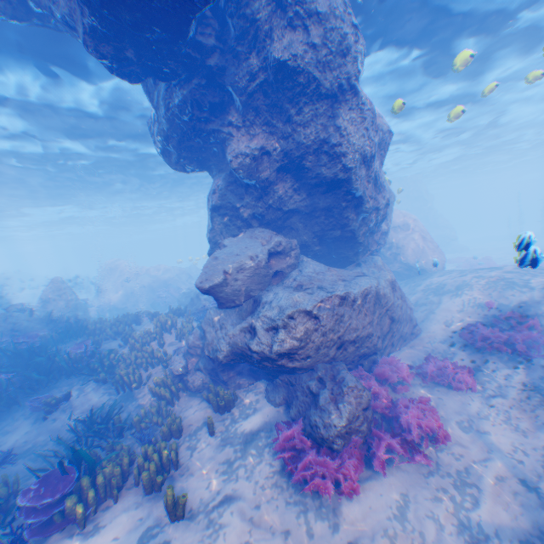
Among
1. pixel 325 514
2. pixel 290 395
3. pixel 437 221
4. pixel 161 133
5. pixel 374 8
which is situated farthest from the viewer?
pixel 437 221

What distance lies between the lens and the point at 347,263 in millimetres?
11672

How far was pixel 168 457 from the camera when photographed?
21.2 ft

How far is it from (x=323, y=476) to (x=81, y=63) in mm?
15621

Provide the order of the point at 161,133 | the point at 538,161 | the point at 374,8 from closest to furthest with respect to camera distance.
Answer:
the point at 161,133
the point at 374,8
the point at 538,161

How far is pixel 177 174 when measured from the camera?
2623 cm

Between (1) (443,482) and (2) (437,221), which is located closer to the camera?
(1) (443,482)

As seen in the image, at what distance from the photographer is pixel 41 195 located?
26891 mm

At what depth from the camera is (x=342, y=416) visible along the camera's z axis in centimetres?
620

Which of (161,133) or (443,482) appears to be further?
(161,133)

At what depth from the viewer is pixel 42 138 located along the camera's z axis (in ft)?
51.4

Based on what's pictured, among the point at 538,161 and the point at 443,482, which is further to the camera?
the point at 538,161

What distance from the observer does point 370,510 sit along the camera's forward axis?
518 centimetres

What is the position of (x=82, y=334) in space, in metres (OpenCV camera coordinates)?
(-9.89, 3.25, 14.16)

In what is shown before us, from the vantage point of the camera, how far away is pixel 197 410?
28.1 feet

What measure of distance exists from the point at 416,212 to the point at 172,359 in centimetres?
4423

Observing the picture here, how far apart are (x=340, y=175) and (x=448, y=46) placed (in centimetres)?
1031

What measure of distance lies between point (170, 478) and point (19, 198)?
32641 mm

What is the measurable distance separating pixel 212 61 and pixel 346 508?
10910 millimetres

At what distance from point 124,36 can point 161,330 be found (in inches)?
414

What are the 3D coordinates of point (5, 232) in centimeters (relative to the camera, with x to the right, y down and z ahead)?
(-4326, -642, 4416)

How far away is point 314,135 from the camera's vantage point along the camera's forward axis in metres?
8.34

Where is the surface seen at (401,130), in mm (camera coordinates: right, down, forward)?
(10864, -11861, 22797)
